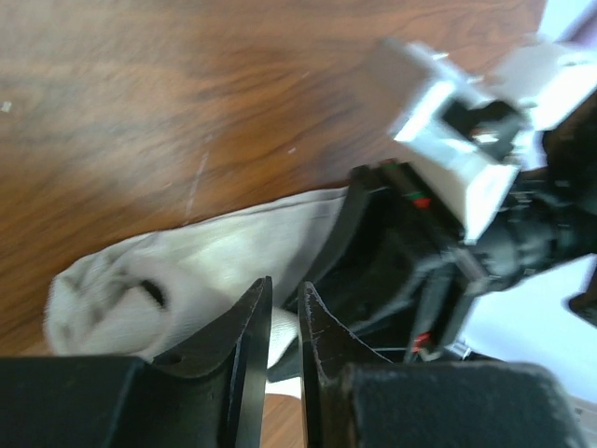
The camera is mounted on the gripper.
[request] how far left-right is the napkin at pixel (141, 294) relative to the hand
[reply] 0.055 m left
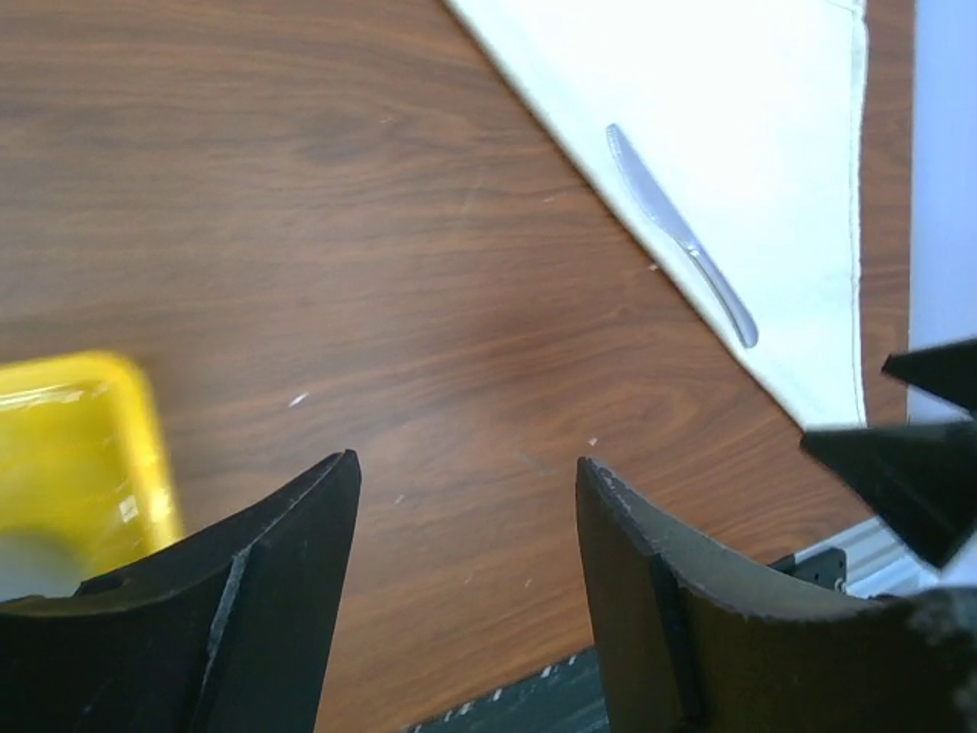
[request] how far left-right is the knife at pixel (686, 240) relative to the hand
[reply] 0.157 m right
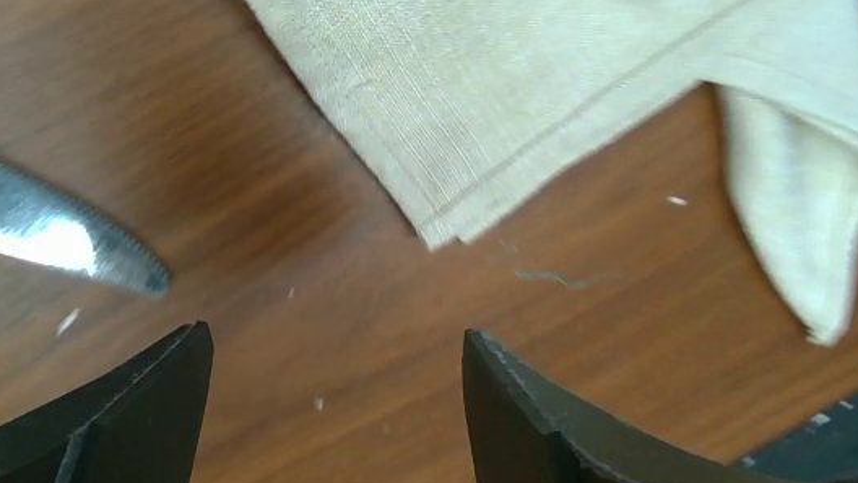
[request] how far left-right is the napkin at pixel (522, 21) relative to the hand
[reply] 0.055 m right
